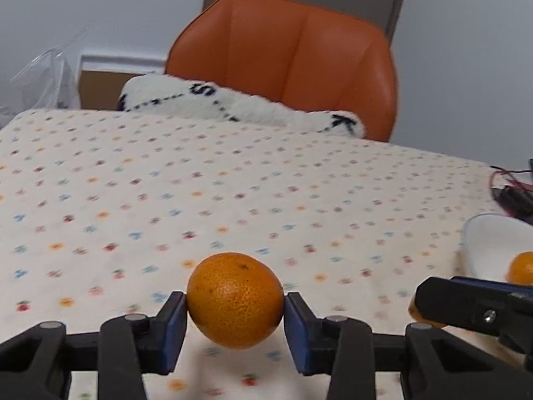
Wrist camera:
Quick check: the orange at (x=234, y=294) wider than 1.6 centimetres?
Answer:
yes
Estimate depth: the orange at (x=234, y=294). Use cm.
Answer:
14.0
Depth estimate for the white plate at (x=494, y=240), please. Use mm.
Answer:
296
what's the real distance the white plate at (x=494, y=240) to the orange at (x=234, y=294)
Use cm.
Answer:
28.0
